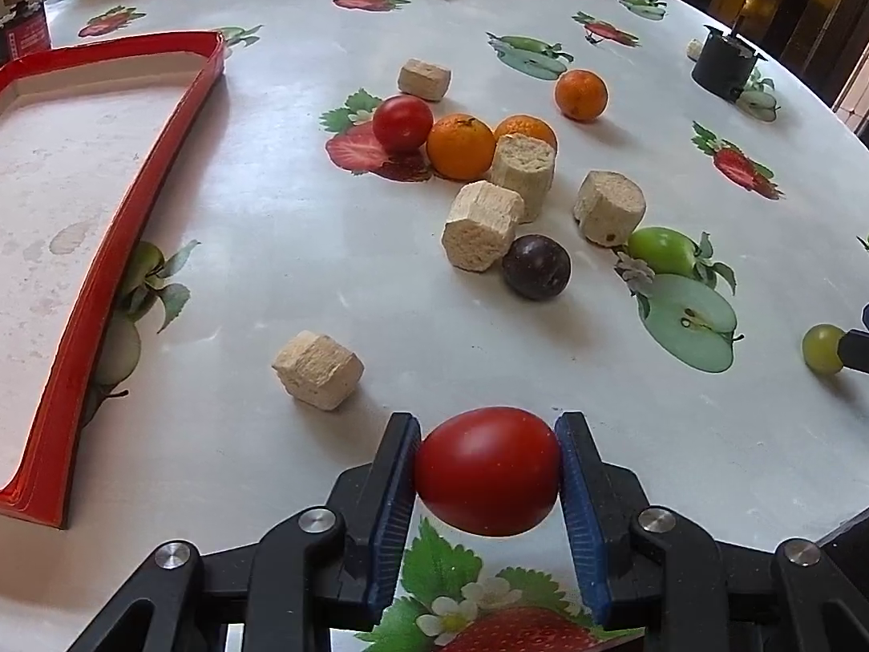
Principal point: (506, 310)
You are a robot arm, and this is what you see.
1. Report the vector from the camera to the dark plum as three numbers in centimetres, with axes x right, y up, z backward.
(2.0, 1.2, -18.8)
